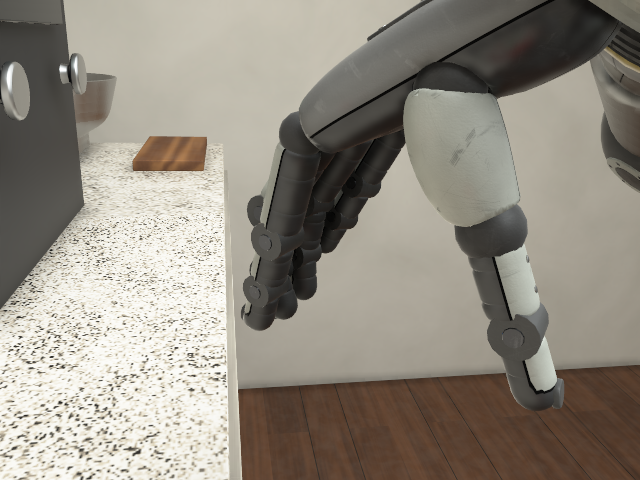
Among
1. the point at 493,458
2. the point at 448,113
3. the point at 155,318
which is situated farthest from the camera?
the point at 493,458

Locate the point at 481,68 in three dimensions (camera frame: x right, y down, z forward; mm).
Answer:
(39, -41, 139)

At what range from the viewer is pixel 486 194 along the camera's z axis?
14.4 centimetres

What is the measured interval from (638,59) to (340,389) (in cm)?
194.0

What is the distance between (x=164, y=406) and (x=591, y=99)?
1861 mm

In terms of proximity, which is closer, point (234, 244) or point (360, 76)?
point (360, 76)

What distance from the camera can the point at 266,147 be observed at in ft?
5.815

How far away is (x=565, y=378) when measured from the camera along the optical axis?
2179mm

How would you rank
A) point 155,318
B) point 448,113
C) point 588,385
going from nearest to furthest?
1. point 448,113
2. point 155,318
3. point 588,385

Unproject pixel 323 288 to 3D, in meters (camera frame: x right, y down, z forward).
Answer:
(0.012, 0.164, 1.961)

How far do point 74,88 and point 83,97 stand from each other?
419mm

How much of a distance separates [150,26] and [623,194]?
164.6 cm

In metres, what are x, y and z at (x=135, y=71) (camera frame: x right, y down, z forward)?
(-0.523, -0.478, 1.642)

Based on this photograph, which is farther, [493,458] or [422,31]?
[493,458]

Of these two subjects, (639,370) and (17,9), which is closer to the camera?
(17,9)

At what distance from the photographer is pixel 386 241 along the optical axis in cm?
194.0

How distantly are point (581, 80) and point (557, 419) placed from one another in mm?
1117

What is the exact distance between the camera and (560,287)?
2112 mm

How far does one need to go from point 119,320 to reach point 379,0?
1.412m

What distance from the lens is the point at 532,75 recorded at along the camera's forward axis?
0.141 meters

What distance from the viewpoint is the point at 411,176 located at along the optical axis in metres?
1.878

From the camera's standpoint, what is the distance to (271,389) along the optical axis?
2.044 meters

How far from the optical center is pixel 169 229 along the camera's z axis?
0.827 metres
